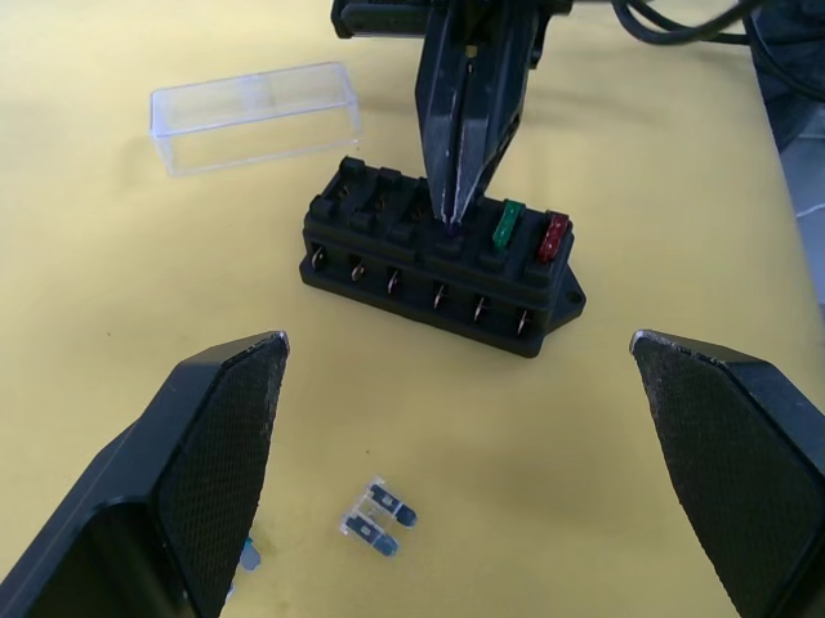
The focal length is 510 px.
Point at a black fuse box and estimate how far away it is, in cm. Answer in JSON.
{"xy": [379, 250], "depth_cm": 17.0}
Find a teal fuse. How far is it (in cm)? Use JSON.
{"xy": [513, 209], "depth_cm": 16.2}
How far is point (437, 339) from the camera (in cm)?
17.7
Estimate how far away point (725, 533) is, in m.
0.072
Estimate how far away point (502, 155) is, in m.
0.157
